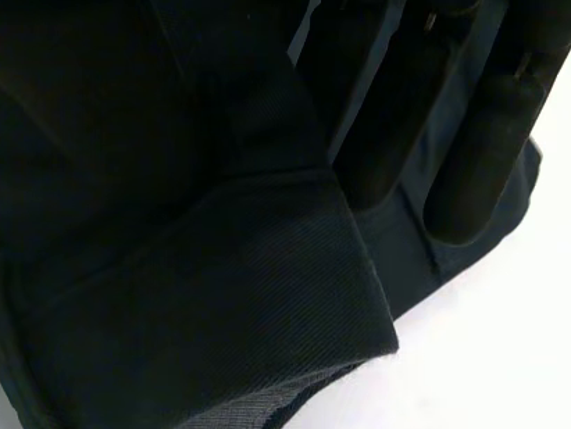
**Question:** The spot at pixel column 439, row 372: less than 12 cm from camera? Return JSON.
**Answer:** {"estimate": false}

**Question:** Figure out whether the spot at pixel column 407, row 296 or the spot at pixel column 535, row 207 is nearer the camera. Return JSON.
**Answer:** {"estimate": "spot at pixel column 407, row 296"}

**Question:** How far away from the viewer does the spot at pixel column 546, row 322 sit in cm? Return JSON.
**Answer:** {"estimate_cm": 29.0}

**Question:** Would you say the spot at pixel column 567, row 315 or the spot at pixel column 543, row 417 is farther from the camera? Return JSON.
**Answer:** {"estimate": "spot at pixel column 567, row 315"}

